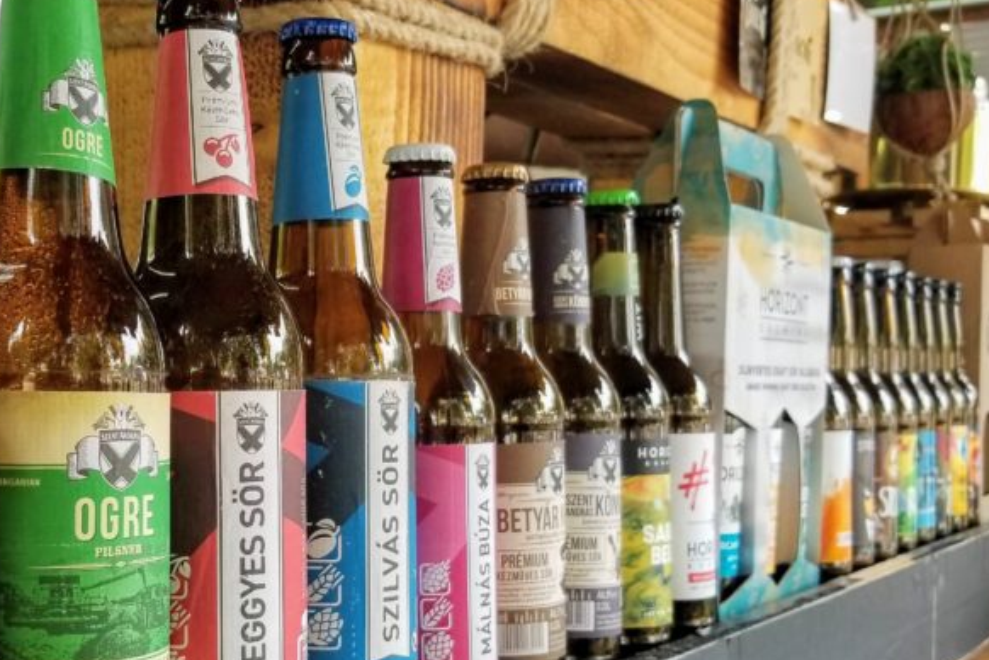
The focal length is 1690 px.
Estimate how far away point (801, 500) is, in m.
0.953
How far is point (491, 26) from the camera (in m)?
0.802
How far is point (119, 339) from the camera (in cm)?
48.2
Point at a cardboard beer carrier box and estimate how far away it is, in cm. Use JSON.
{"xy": [753, 329], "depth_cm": 86.8}
